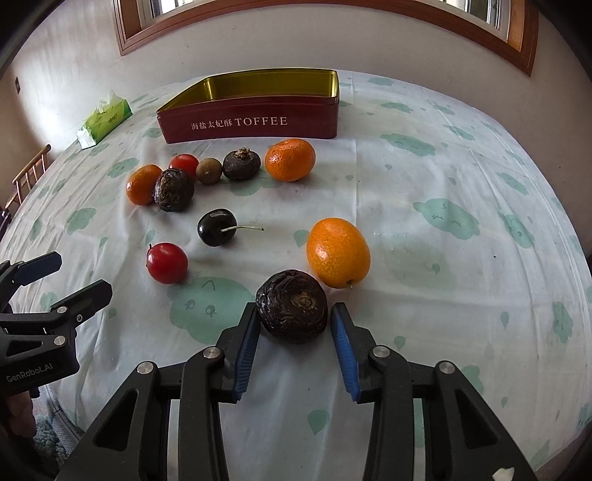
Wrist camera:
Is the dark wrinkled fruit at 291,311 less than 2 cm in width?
no
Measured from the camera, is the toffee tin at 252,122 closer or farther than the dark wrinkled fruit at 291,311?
farther
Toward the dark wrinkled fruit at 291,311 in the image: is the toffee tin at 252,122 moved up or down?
down
